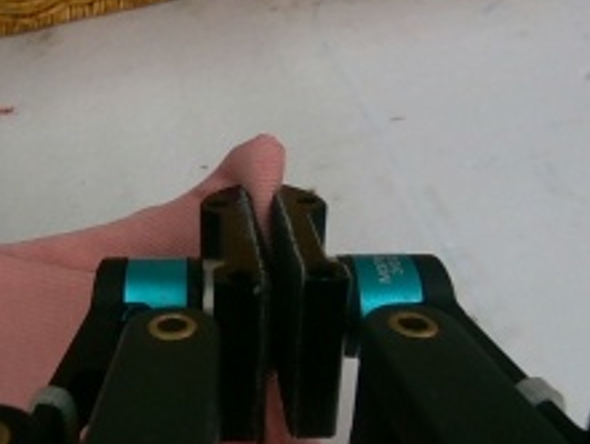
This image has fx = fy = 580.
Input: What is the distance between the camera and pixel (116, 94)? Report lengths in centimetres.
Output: About 25 centimetres from the camera.
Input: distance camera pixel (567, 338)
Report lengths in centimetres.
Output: It's about 22 centimetres away.
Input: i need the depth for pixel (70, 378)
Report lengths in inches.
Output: That's 3 inches.
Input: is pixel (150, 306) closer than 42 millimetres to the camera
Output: no
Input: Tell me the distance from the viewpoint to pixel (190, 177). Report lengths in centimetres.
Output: About 23 centimetres.
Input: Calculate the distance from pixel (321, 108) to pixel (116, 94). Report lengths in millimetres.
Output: Around 90 millimetres, point to point.
